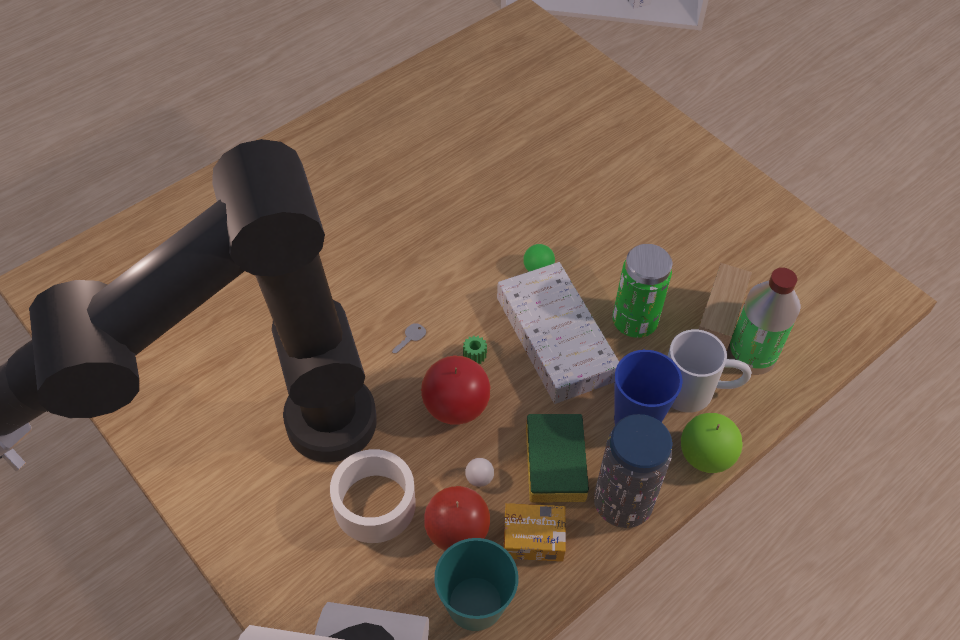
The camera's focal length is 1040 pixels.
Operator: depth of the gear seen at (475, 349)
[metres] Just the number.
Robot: 1.33
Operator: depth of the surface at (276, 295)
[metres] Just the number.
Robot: 1.00
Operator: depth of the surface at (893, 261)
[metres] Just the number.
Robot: 2.49
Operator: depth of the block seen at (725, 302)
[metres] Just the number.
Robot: 1.31
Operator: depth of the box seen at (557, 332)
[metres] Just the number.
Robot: 1.31
